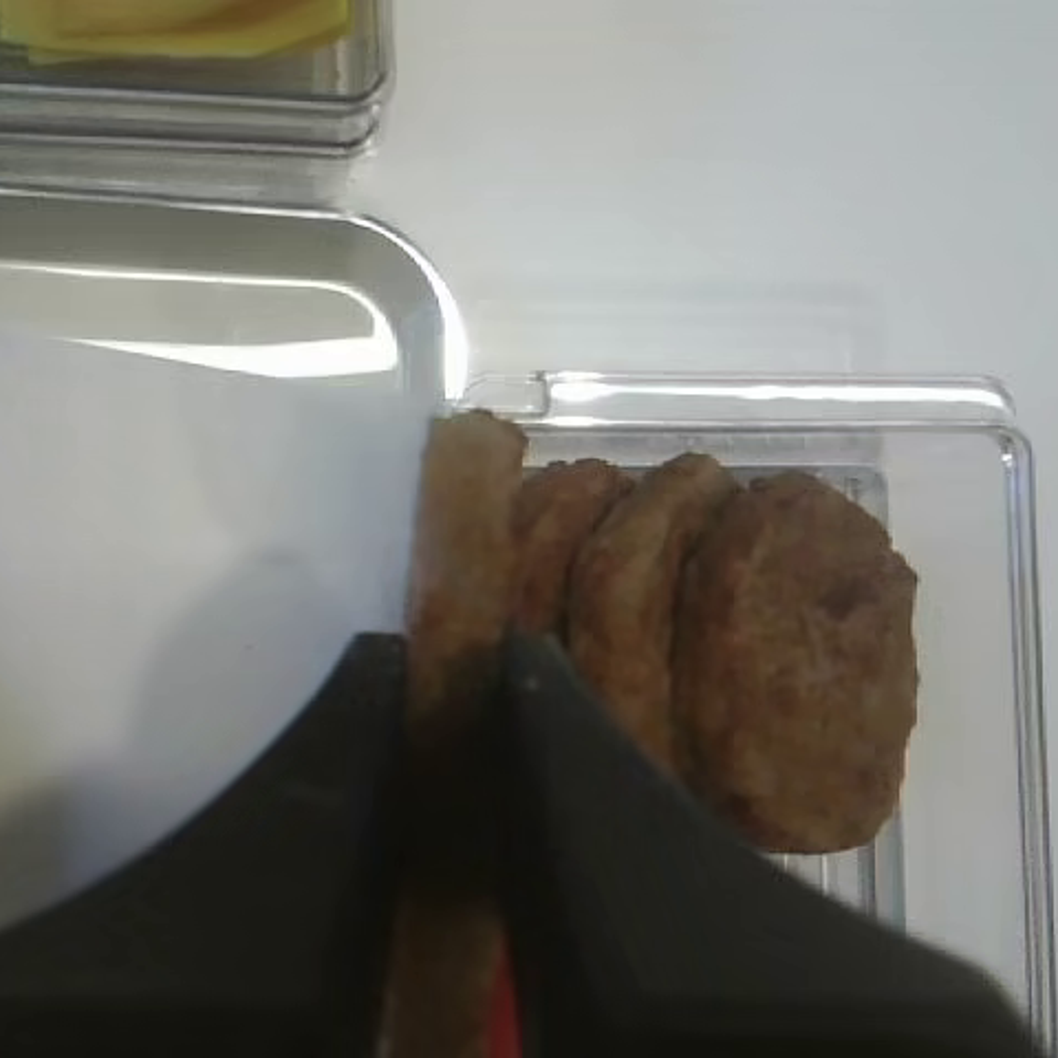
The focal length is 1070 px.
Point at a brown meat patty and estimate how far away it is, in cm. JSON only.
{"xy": [796, 655], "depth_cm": 22.4}
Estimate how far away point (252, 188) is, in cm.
25.3
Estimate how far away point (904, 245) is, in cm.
30.3
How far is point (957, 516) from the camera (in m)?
0.300
